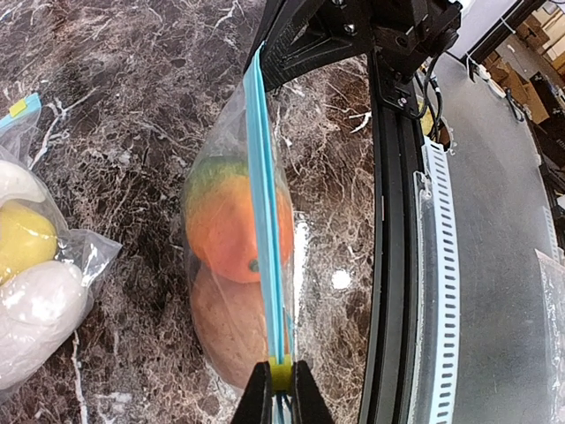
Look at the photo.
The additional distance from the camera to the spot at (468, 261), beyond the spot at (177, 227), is 0.083 m.
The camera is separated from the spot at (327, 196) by 0.287 m.
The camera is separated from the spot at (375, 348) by 0.249 m.
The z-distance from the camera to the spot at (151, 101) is 0.267 m.
